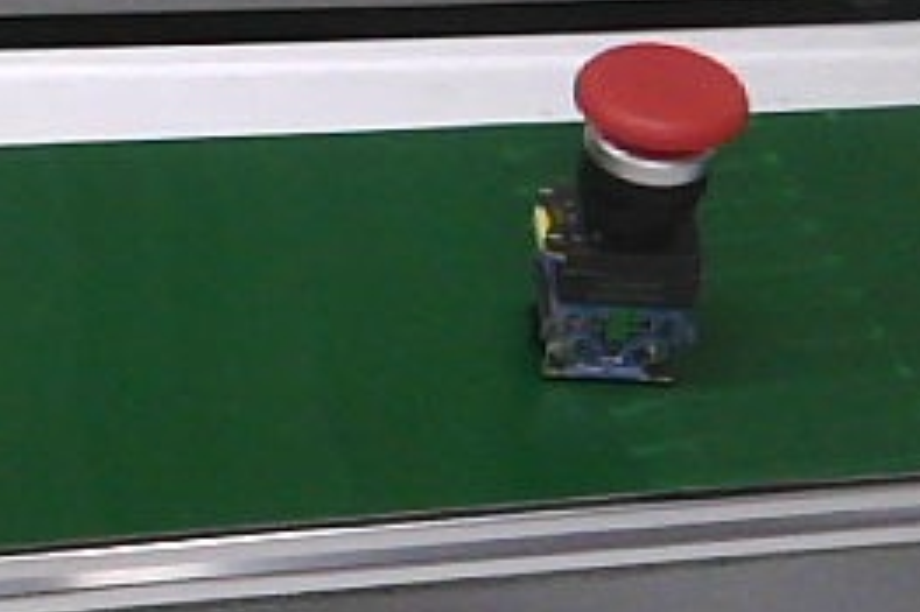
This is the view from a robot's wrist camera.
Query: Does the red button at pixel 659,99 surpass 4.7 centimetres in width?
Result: Nope
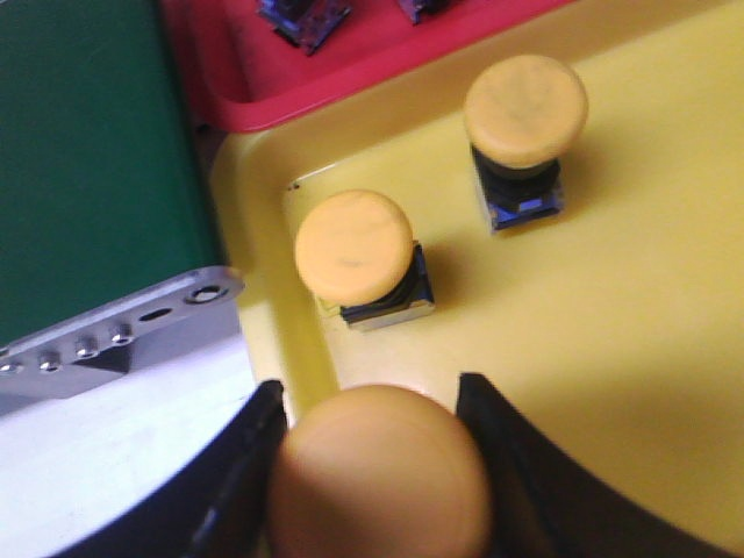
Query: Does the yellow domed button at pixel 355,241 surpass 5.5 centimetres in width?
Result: Nope
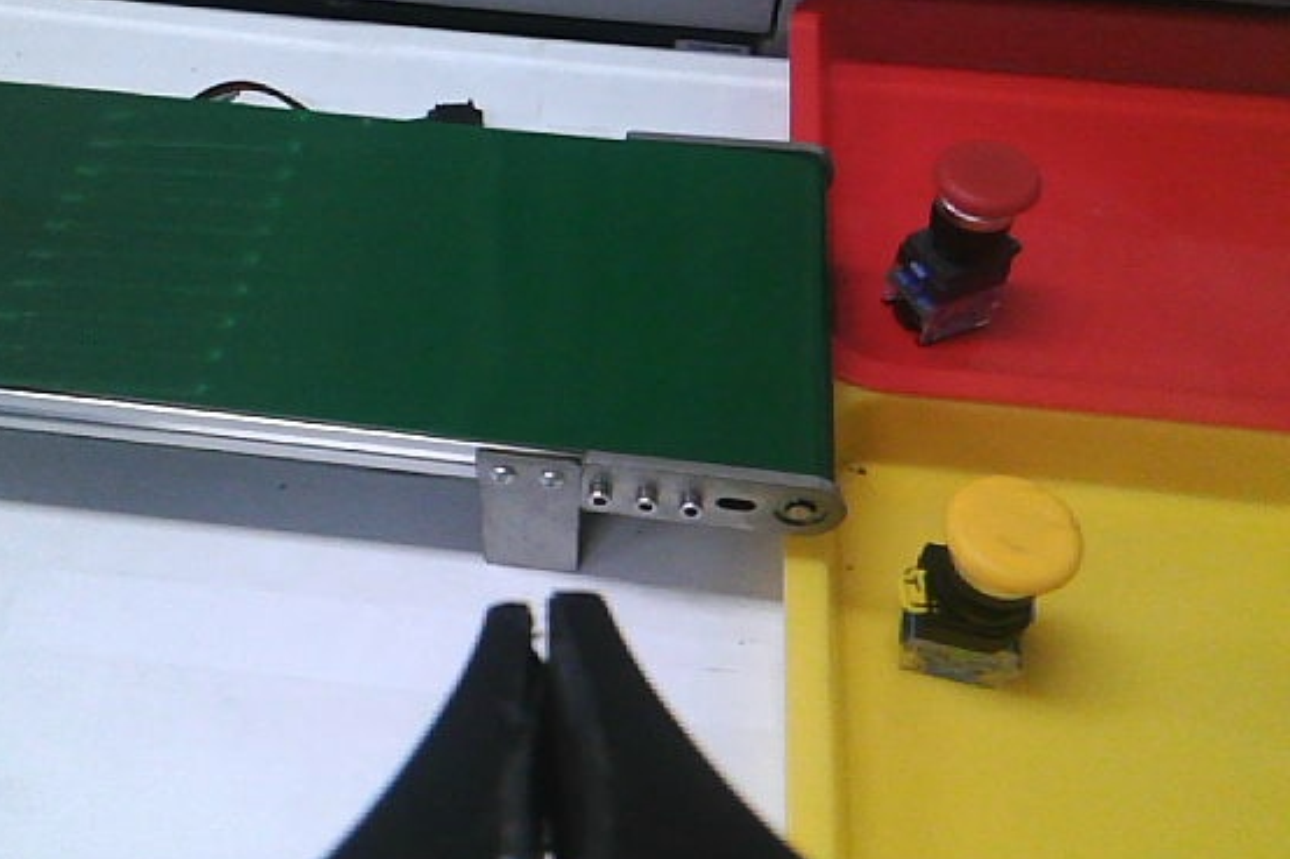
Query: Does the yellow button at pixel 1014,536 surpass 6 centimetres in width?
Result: Nope
